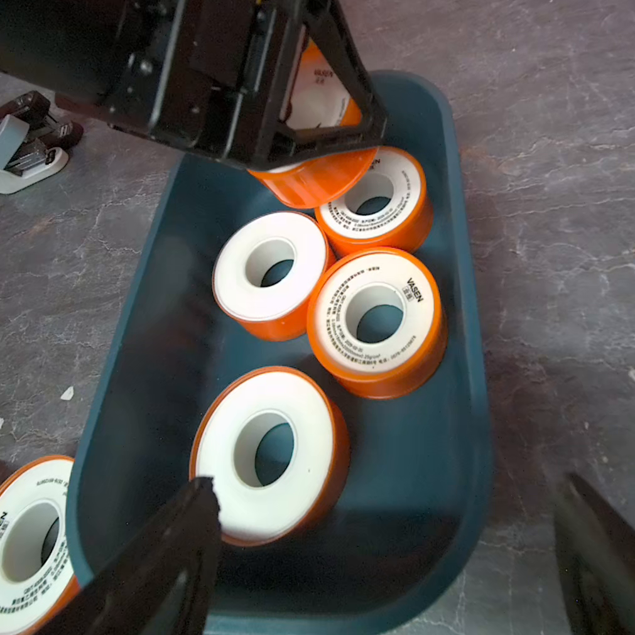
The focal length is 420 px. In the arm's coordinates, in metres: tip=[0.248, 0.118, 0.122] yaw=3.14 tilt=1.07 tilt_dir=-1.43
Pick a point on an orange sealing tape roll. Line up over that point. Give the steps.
Orange sealing tape roll: at (380, 361)
Spot straight below the gripper: (443, 533)
Offset right in the image ≈ -0.021 m
Offset up in the image ≈ 0.065 m
Image right, in the arm's axes = (cos(yaw), sin(yaw)) = (cos(3.14), sin(3.14)) = (-1.000, 0.002)
Image up, in the arm's axes = (-sin(yaw), cos(yaw)) = (-0.002, -1.000)
Move = offset right * image right + offset up * image up = -0.021 * (-1.000, 0.002) + 0.065 * (-0.002, -1.000) = (0.021, -0.065) m
Target = tip + move = (0.248, 0.118) + (0.021, -0.065) = (0.269, 0.053) m
Length of the move = sqrt(0.021^2 + (-0.065)^2) = 0.068 m
Lined up before the move (within 0.02 m)? 0.068 >= 0.02, so no
